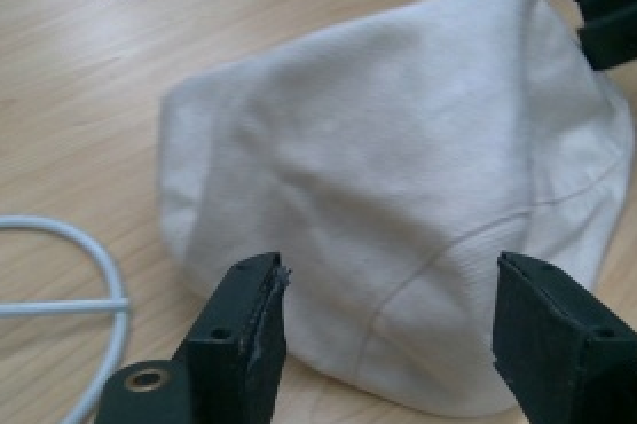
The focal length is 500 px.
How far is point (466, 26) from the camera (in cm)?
17.7
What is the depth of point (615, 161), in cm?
24.0
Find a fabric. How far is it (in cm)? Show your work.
Position in the image: (404, 147)
Opposite edges: (353, 21), (464, 416)
Apparent size = √((464 − 353)² + (416 − 21)²) = 410 px
Actual size ≈ 14.3 cm
Distance from the camera = focal length × actual size ÷ apparent size = 500 × 14.3 ÷ 410 = 17.4 cm
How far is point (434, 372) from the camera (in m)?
0.171
